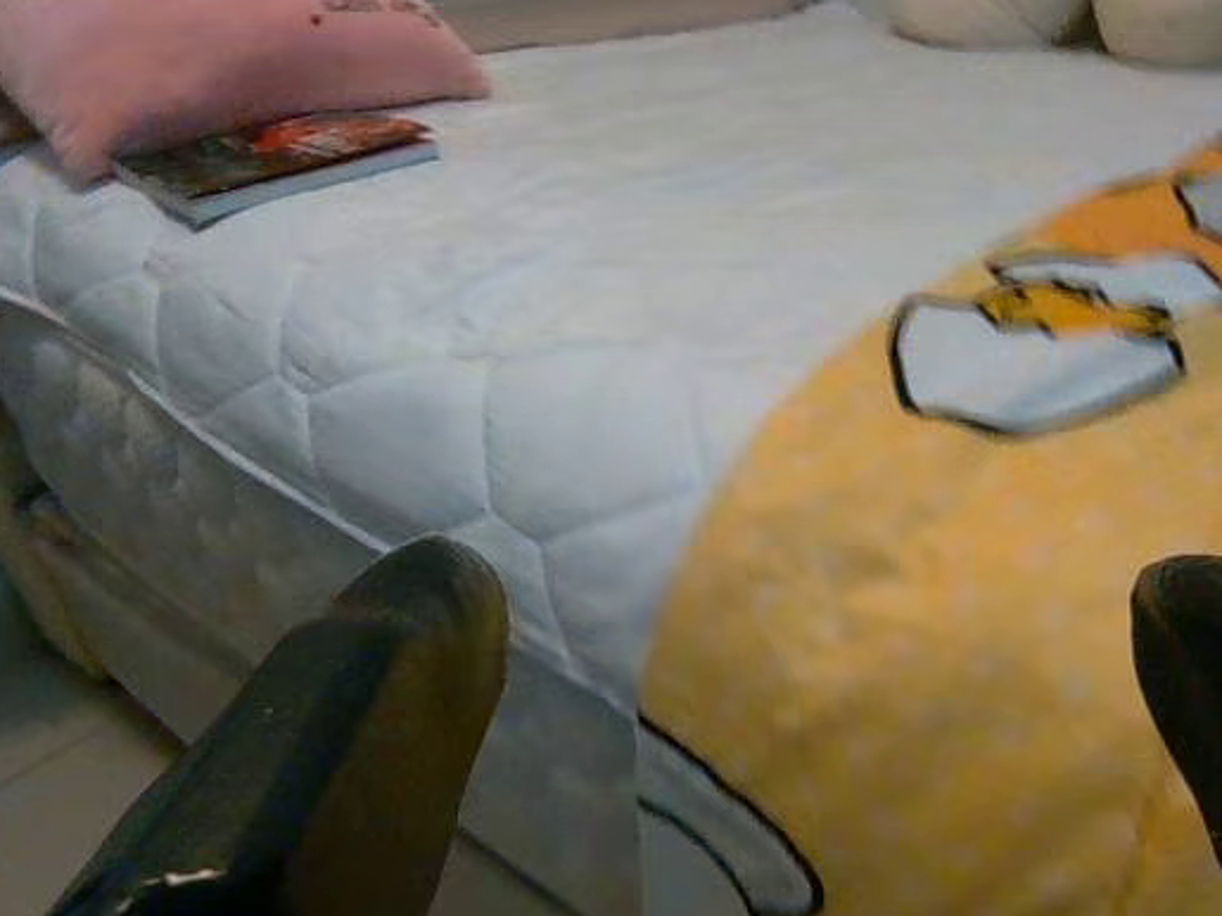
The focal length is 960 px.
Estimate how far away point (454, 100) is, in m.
0.92
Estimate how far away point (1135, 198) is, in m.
0.62
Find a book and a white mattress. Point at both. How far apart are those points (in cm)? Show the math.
Book: at (212, 176), depth ~ 68.6 cm
White mattress: at (513, 347), depth ~ 50.0 cm
Gap across the image ~ 30.4 cm
Depth gap = 68.6 - 50.0 = 18.6 cm
Distance = sqrt(gap across the image**2 + depth gap**2) = sqrt(30.4**2 + 18.6**2) = 35.6 cm
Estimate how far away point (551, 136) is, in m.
0.83
